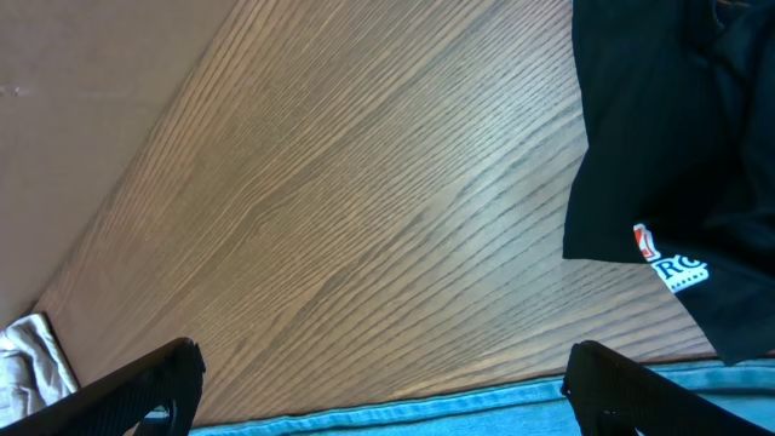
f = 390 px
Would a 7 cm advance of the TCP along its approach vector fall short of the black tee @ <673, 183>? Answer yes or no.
yes
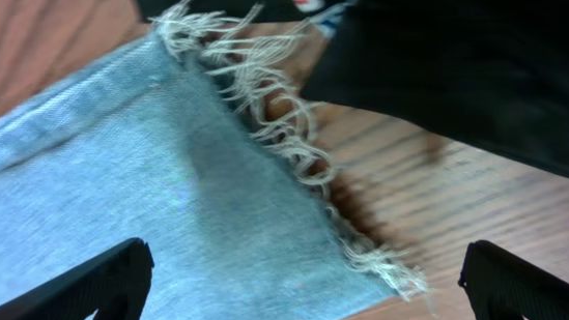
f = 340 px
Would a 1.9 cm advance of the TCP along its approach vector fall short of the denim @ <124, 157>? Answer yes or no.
yes
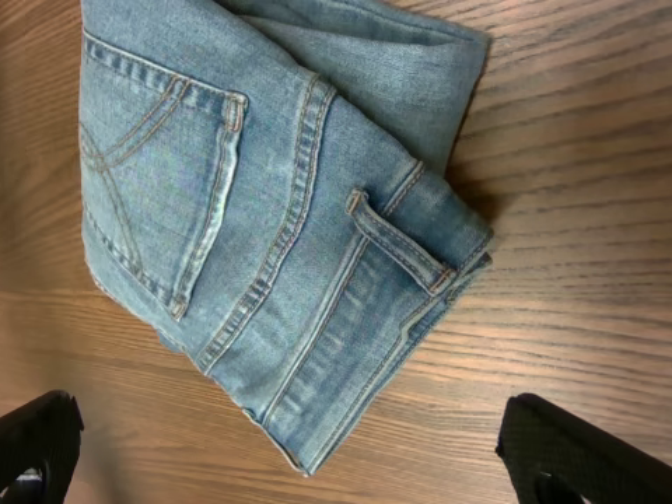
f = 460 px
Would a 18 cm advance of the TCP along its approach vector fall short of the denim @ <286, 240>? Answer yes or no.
no
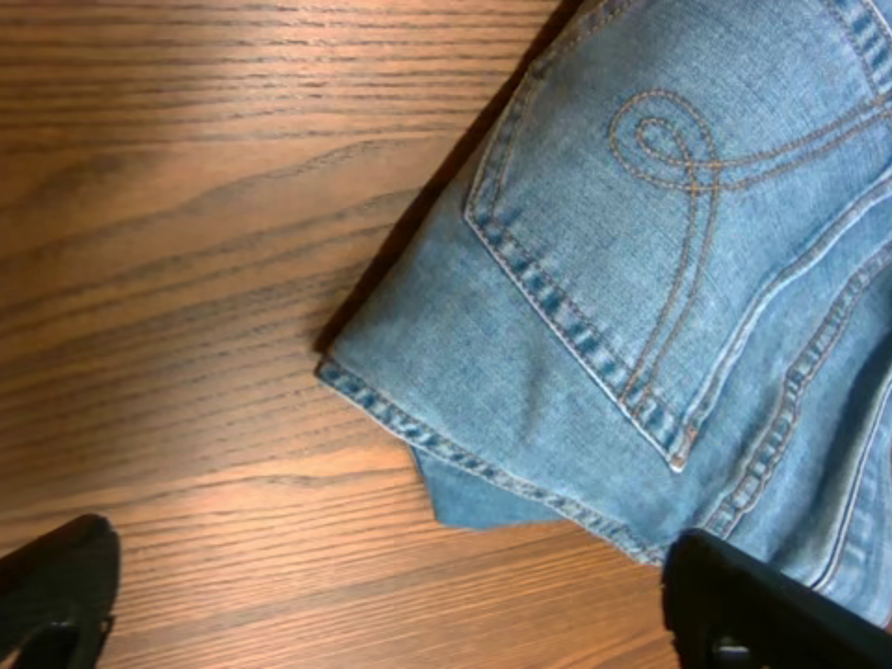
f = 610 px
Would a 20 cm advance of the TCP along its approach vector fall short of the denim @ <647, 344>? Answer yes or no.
no
